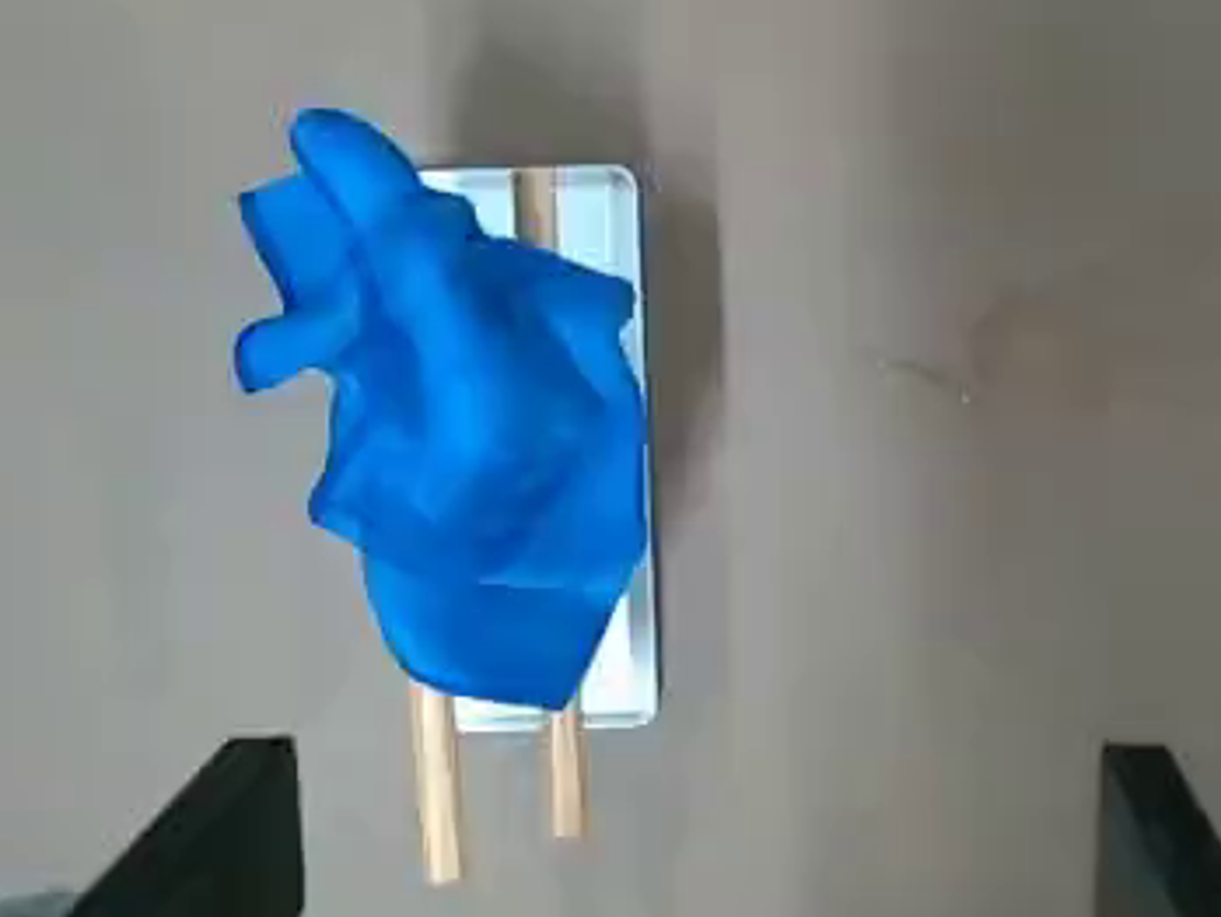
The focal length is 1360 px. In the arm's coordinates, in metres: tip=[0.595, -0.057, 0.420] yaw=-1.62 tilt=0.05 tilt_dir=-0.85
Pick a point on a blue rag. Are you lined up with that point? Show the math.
Blue rag: pixel (481, 481)
Where the gripper would land: (742, 352)
Gap right in the image: about -0.076 m
Gap up in the image: about -0.020 m
Image right, in the arm's axes = (cos(yaw), sin(yaw)) = (cos(-1.62), sin(-1.62)) = (-0.049, -0.999)
Image up, in the arm's axes = (-sin(yaw), cos(yaw)) = (0.999, -0.049)
Move = gap right * image right + gap up * image up = -0.076 * (-0.049, -0.999) + (-0.020) * (0.999, -0.049) = (-0.016, 0.077) m
Goal = tip + move = (0.595, -0.057) + (-0.016, 0.077) = (0.579, 0.020) m
Length of the move = sqrt((-0.016)^2 + 0.077^2) = 0.079 m
Lined up (within 0.02 m)? 0.079 >= 0.02, so no
